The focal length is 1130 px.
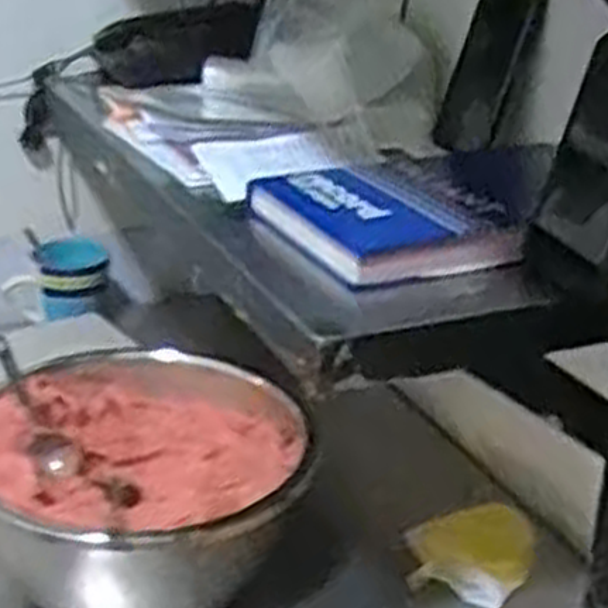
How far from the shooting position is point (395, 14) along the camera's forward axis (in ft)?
3.510

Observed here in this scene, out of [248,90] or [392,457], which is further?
[248,90]

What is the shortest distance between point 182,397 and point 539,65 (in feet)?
1.427

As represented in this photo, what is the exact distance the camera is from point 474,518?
3.262ft

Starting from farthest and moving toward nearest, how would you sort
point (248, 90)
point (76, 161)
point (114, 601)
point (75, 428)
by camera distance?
point (76, 161) > point (248, 90) > point (75, 428) > point (114, 601)

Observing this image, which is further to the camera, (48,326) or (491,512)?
(48,326)

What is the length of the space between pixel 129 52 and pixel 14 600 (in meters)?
0.628

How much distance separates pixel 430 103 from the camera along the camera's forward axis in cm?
106.4

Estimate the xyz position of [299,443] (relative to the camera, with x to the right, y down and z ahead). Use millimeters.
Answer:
(-4, 113, 924)

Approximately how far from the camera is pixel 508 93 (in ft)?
3.342

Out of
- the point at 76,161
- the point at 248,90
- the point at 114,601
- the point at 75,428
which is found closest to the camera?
the point at 114,601

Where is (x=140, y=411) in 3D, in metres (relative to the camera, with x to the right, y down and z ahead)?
(-0.148, 0.096, 1.018)

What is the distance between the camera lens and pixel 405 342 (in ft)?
2.374

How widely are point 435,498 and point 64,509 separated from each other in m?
0.346

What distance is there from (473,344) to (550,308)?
5.9cm

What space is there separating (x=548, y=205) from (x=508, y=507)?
1.069ft

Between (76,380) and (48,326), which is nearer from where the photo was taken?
(76,380)

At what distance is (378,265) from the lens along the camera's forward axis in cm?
75.4

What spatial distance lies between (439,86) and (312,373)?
0.458 metres

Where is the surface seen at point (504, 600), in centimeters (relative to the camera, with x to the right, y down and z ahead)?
(15.8, 23.4, 91.9)

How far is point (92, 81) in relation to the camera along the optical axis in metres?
1.280

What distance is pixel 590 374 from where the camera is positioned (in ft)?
2.657

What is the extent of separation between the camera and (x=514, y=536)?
38.64 inches
